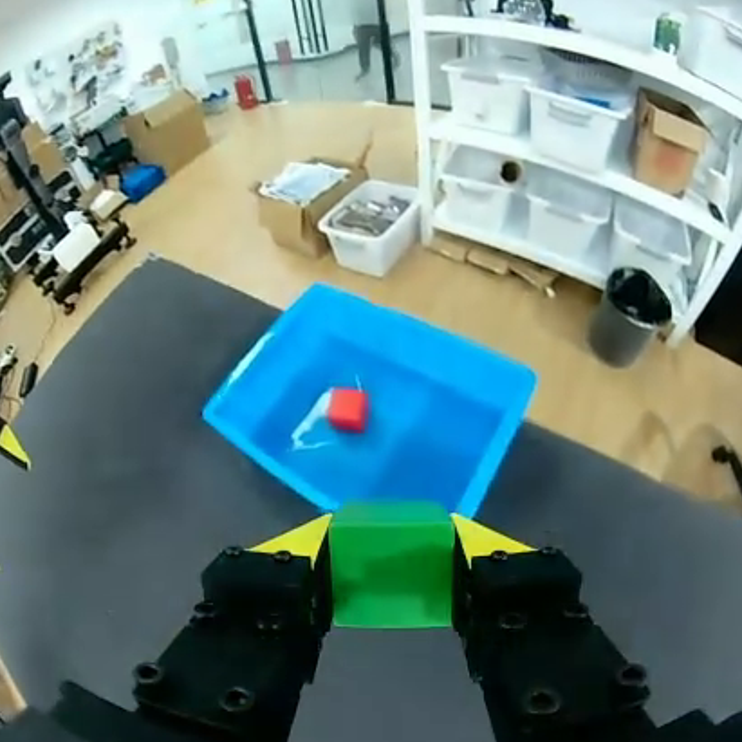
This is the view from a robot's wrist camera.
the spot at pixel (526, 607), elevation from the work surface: 9 inches.
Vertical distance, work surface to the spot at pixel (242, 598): 9 inches.
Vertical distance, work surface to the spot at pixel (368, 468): 0 inches.
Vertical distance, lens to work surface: 12 inches.
